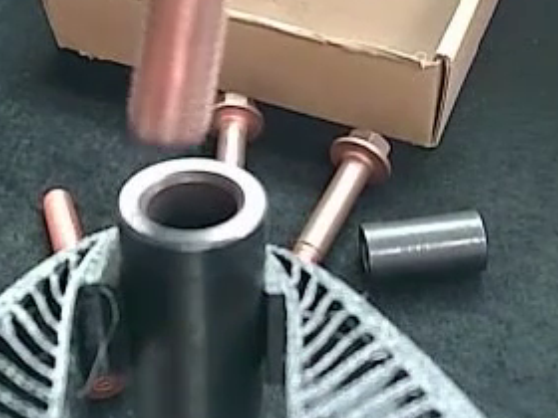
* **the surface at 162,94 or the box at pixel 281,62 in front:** The surface at 162,94
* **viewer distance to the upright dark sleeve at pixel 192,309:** 116 millimetres
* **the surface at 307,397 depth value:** 102 millimetres
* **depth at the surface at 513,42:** 359 millimetres
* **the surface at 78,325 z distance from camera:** 111 millimetres
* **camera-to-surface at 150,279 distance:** 115 millimetres
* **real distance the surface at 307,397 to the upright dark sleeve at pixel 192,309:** 21 millimetres
